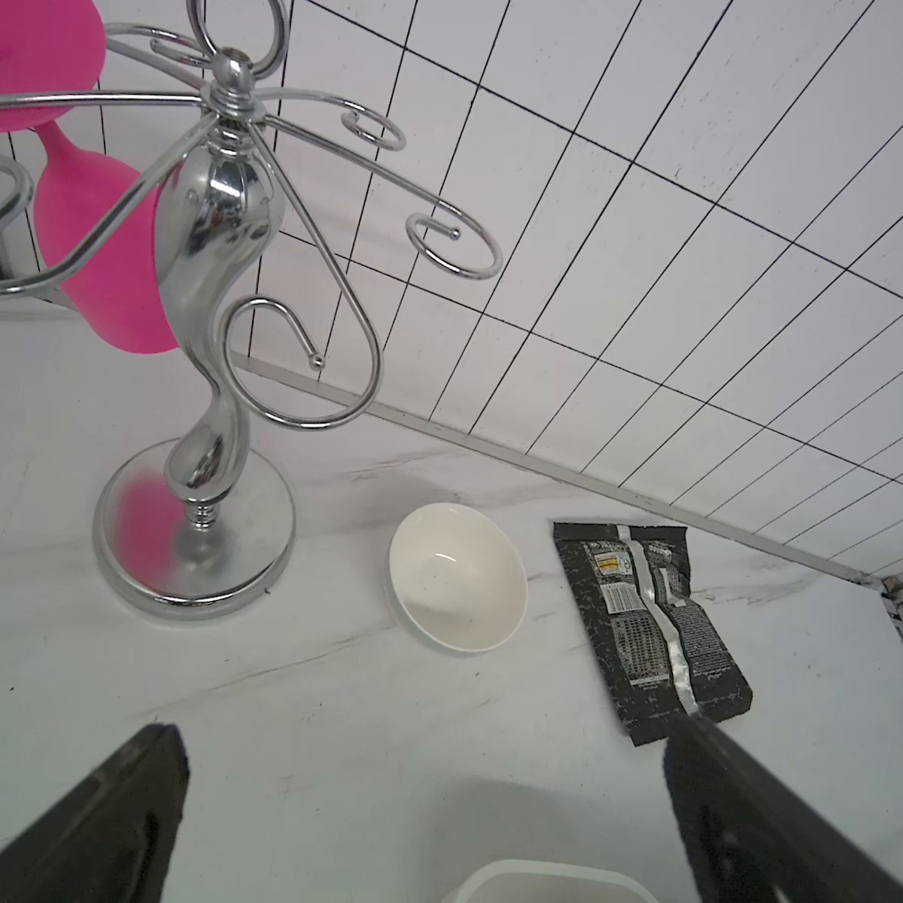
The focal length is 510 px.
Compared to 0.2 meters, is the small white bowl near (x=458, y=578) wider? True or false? false
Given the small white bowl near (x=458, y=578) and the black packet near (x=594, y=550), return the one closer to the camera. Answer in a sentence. Between the small white bowl near (x=458, y=578) and the black packet near (x=594, y=550), the one more in the foreground is the small white bowl.
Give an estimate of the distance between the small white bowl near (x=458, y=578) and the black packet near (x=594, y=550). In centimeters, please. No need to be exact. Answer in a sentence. The Euclidean distance from the small white bowl near (x=458, y=578) to the black packet near (x=594, y=550) measures 17 centimeters.
